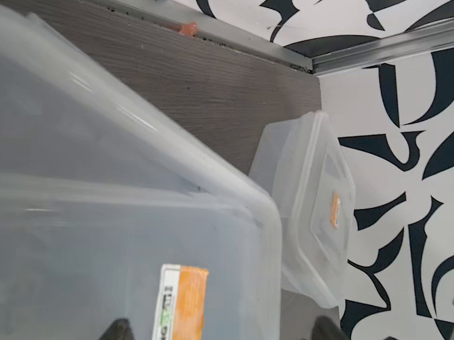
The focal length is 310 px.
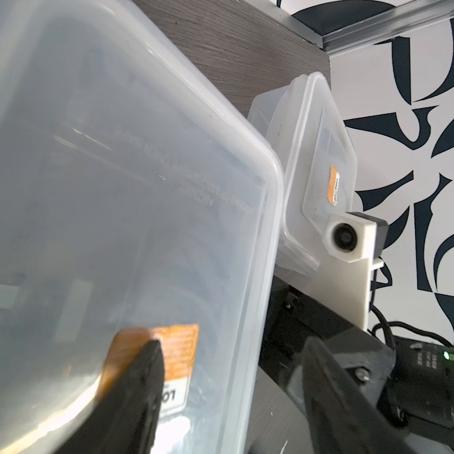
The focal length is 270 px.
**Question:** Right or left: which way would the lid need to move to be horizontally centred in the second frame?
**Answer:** left

